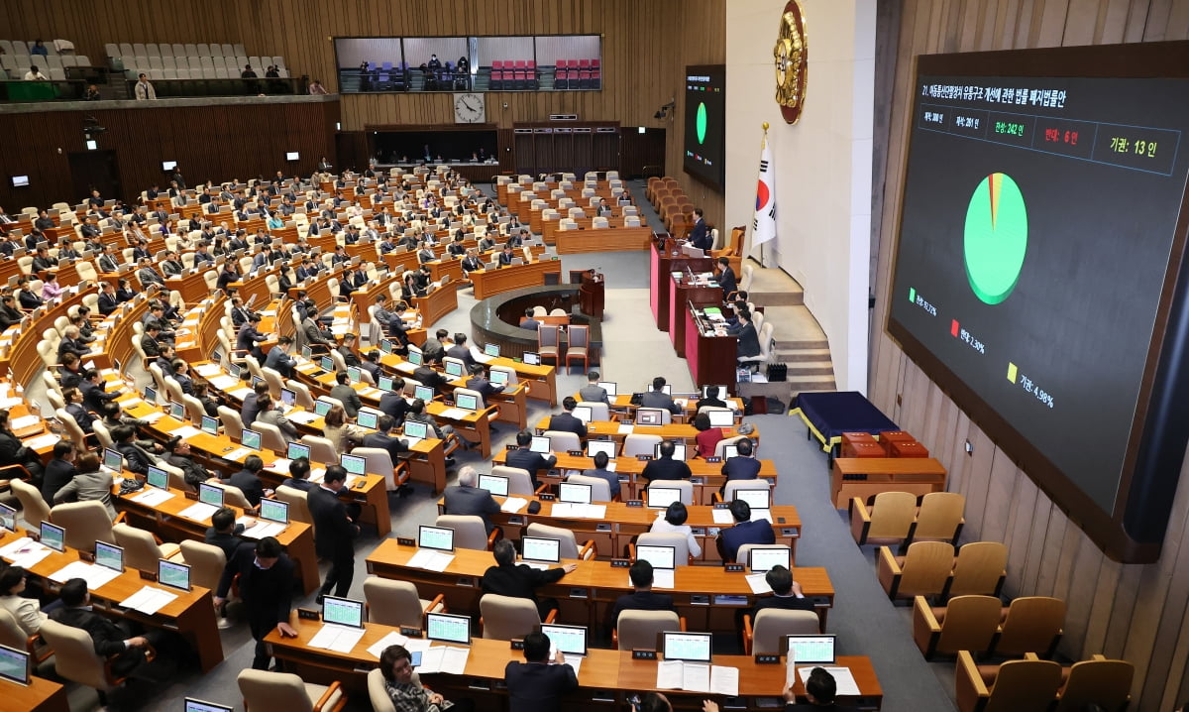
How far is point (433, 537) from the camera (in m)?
6.895
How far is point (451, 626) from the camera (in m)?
5.691
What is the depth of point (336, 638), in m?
5.715
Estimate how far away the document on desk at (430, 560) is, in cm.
671.5
